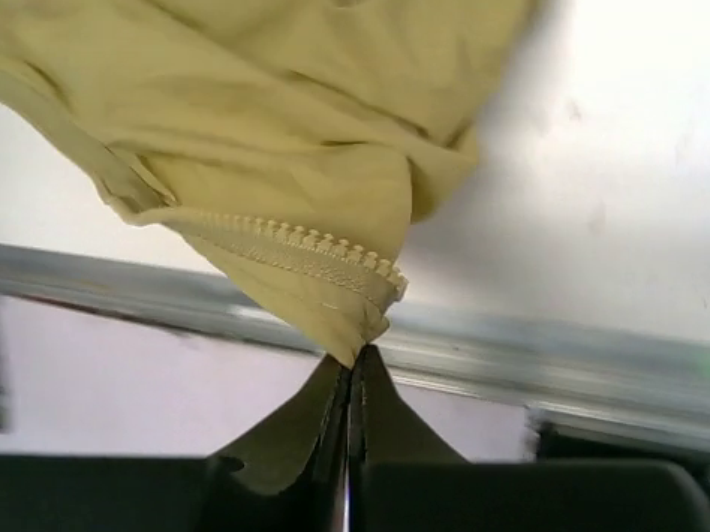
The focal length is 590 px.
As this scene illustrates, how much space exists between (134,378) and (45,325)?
0.238 feet

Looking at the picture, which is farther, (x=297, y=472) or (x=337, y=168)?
(x=337, y=168)

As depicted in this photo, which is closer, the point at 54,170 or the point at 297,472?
the point at 297,472

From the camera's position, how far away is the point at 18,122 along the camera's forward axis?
0.359 meters

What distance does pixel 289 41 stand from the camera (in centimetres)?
23.4

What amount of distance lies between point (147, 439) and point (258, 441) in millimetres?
366

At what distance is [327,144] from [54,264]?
25.5cm

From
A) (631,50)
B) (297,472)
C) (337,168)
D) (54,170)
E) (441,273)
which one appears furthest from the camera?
(54,170)

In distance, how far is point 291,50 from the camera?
233 millimetres

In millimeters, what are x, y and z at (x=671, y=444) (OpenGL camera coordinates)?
(166, -93, -293)

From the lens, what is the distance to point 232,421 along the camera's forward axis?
0.381 metres

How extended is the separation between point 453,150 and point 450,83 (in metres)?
0.027

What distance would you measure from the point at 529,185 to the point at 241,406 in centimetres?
22.4

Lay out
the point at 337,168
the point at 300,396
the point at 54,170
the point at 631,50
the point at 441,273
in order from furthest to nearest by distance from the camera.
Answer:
the point at 54,170
the point at 441,273
the point at 631,50
the point at 337,168
the point at 300,396

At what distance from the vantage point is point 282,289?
155mm

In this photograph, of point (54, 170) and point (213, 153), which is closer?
point (213, 153)

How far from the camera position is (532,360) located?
30.7 cm

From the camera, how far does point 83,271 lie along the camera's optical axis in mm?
386

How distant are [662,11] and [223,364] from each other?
0.970ft

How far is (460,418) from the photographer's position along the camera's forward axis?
328 mm

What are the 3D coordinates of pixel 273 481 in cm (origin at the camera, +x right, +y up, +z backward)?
(-0.9, -2.5, -6.6)

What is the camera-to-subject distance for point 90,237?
0.372 metres

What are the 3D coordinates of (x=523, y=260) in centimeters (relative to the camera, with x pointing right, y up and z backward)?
(8.4, 0.3, -29.1)
